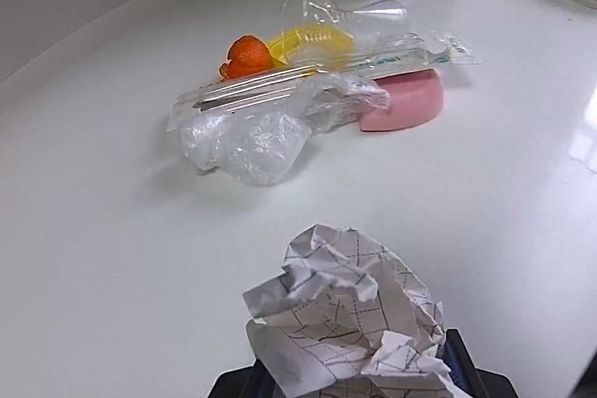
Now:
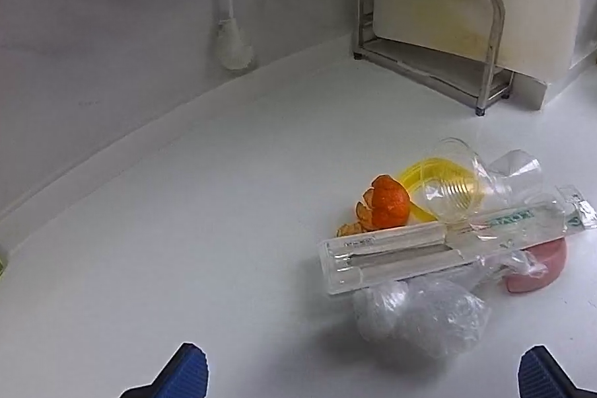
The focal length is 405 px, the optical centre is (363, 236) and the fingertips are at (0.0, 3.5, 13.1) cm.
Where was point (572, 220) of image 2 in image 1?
[441, 58]
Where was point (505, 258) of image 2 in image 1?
[330, 80]
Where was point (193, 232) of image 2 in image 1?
[91, 108]
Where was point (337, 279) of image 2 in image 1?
[176, 120]
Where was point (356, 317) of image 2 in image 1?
[183, 146]
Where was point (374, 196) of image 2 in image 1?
[232, 51]
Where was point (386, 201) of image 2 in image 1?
[238, 53]
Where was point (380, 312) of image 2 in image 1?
[195, 136]
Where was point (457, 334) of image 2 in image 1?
[263, 150]
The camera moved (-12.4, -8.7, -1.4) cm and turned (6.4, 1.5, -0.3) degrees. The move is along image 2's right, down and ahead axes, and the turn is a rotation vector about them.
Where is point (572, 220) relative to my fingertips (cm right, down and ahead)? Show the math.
Match in image 1: (441, 58)
Lens distortion: too large to triangulate
Depth by eye ≈ 30.6 cm
Right of the camera ≈ 17.4 cm
Down from the camera ≈ -1.3 cm
From the fingertips = (right, down, depth) - fingertips = (17.4, -1.3, 30.6) - (0.0, 3.5, 13.1) = (17.4, -4.8, 17.5) cm
Between the fingers? no
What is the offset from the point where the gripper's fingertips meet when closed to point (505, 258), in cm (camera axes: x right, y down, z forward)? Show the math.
Match in image 1: (330, 80)
Lens distortion: small
With the camera's turn undone = (330, 80) rotated by (-6.4, -1.5, 0.3) degrees = (321, 130)
Disparity in x = 321 - 505 = -184 px
Pixels from centre = 321 - 363 = -42 px
Depth = (focal length × move right - pixels from centre × move ahead) / disparity = (405 × (-12.4) - (-42) × (-1.4)) / (-184) = (-5022 - 58.8) / (-184) = -5080.8 / (-184) = 27.6 cm
Right of the camera ≈ 10.1 cm
Down from the camera ≈ 1.5 cm
From the fingertips = (right, down, depth) - fingertips = (10.1, 1.5, 27.6) - (0.0, 3.5, 13.1) = (10.1, -2.0, 14.5) cm
Between the fingers? no
